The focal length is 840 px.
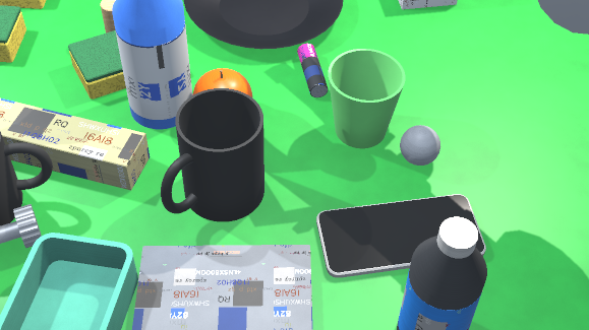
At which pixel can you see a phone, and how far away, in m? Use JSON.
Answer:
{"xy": [386, 233], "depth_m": 0.817}

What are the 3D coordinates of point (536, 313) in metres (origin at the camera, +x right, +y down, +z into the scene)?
(0.225, 0.139, 0.771)

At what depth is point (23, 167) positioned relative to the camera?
874 mm

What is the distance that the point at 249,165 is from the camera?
0.78m

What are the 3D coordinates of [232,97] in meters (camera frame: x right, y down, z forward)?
(-0.059, -0.065, 0.808)

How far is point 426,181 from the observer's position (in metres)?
0.87

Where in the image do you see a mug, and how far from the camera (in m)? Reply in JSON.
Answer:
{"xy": [218, 172], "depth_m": 0.774}

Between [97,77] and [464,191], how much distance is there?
0.41 meters

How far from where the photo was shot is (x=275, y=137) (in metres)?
0.91

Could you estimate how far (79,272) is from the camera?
0.79 meters

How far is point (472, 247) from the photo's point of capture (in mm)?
631

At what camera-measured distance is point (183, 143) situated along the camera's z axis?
0.77m

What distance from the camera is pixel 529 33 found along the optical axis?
1.03 metres
